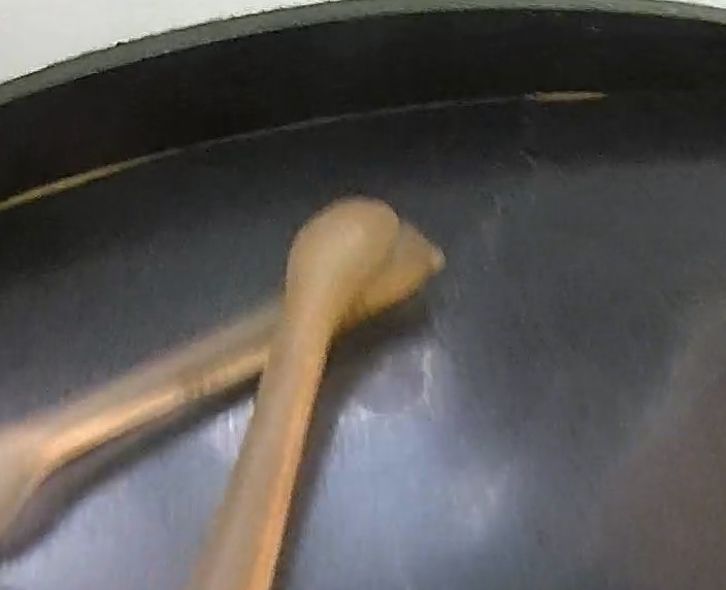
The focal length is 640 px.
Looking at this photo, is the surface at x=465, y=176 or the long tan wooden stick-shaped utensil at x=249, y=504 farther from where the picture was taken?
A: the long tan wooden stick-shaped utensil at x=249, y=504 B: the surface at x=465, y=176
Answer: B: the surface at x=465, y=176
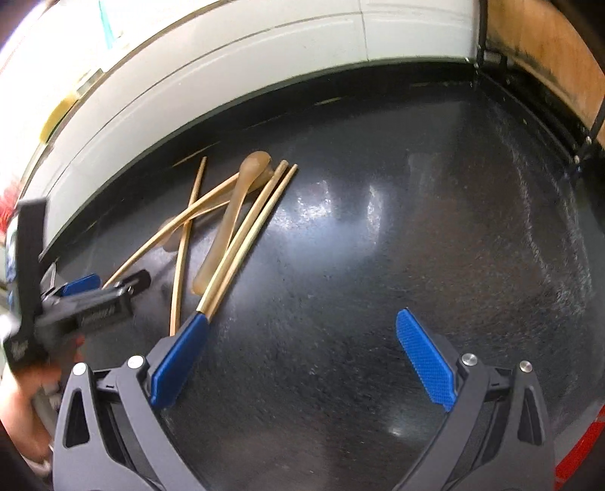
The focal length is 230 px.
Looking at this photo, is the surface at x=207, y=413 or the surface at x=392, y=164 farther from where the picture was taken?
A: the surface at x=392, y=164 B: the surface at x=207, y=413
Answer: A: the surface at x=392, y=164
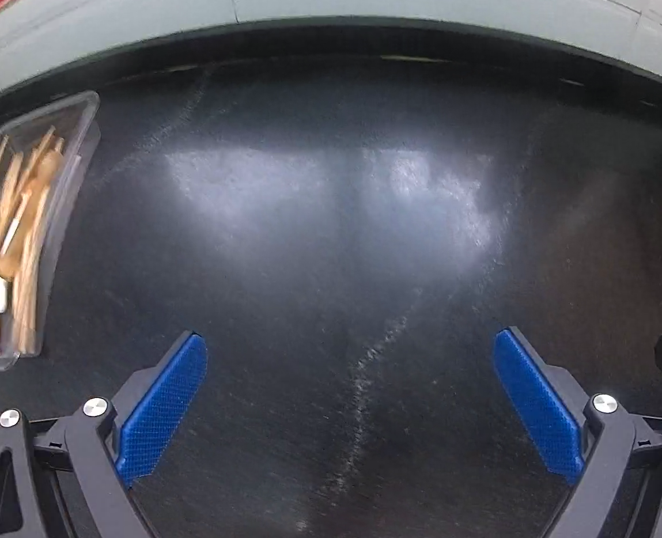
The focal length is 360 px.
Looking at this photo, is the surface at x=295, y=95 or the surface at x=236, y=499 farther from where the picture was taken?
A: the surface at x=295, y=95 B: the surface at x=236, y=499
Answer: A: the surface at x=295, y=95
